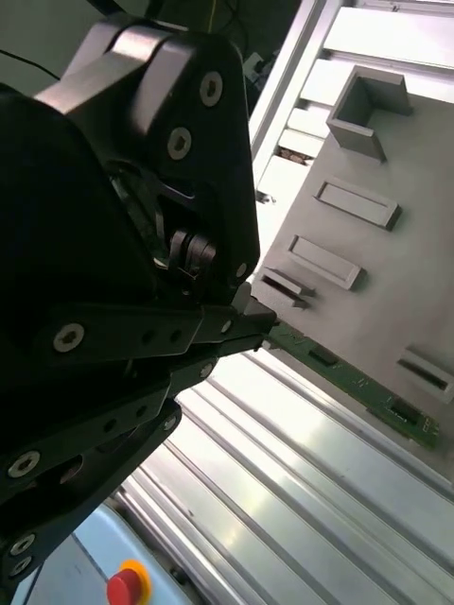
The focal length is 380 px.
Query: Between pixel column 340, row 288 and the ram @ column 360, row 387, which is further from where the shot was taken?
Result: pixel column 340, row 288
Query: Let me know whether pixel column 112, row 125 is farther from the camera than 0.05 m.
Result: yes
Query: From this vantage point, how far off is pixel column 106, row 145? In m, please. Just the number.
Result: 0.073
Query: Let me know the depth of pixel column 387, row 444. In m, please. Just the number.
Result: 0.254
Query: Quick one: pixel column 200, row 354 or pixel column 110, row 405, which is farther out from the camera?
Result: pixel column 200, row 354
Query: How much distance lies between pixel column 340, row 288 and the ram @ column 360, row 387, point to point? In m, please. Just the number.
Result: 0.116
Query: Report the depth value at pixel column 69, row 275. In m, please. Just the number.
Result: 0.068
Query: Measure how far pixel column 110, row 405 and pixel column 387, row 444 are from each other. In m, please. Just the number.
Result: 0.230
